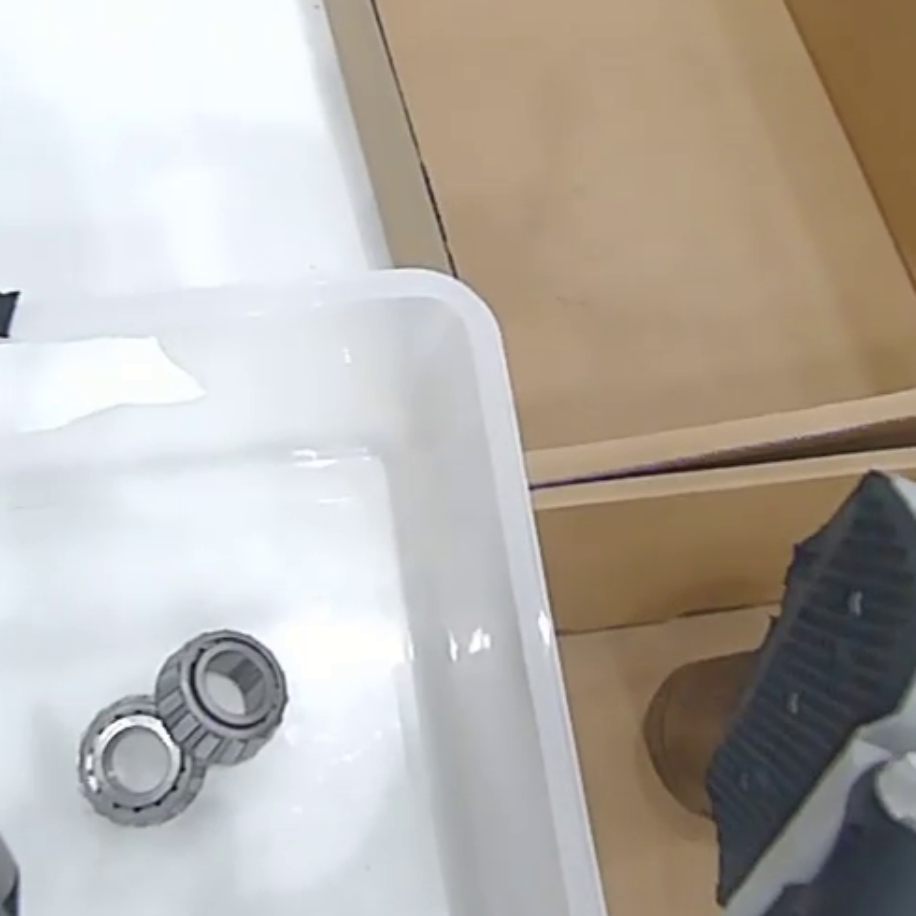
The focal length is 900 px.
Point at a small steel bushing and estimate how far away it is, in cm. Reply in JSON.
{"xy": [219, 687], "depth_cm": 26.2}
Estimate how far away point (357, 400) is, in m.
0.28
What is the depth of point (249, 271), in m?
0.32
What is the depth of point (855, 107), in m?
0.35
